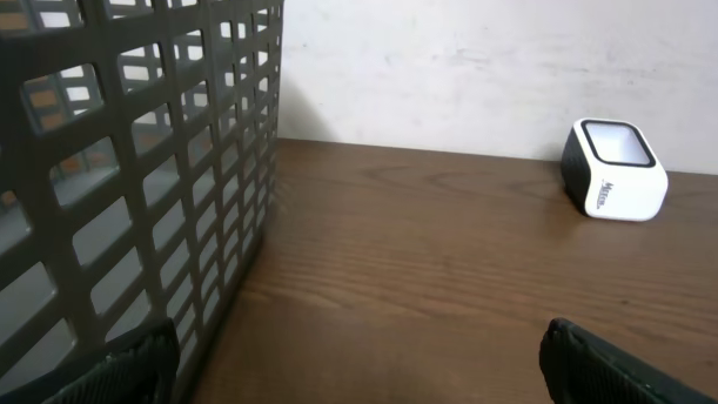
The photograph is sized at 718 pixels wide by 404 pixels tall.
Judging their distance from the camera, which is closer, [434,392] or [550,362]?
[550,362]

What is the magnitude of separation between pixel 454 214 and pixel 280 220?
0.203m

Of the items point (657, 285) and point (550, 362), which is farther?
point (657, 285)

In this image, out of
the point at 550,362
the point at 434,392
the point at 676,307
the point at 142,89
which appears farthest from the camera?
the point at 676,307

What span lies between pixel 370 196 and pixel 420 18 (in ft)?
0.811

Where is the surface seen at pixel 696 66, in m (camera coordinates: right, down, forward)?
(0.452, -0.182, 0.509)

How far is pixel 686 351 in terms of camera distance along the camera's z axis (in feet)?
0.986

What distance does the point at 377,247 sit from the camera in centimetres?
39.5

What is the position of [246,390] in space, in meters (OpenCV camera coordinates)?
(-0.076, 0.128, 0.256)

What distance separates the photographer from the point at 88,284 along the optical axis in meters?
0.124

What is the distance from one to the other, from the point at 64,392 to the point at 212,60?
164 millimetres

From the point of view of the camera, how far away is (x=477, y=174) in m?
0.545

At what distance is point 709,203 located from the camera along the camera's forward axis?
0.511 meters

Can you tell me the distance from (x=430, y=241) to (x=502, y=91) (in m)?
0.278

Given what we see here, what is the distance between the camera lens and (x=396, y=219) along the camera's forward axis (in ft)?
1.447

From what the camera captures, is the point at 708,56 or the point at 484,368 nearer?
the point at 484,368

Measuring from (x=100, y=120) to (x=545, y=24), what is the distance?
0.541 m

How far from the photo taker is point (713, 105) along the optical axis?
53.5cm

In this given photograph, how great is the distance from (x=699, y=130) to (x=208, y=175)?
682mm

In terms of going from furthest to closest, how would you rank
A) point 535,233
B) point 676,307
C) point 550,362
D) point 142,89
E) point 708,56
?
point 708,56 → point 535,233 → point 676,307 → point 142,89 → point 550,362

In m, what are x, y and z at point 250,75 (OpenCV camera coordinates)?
(-0.072, -0.084, 0.252)

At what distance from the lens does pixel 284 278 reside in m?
0.349

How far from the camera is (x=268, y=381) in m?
0.262
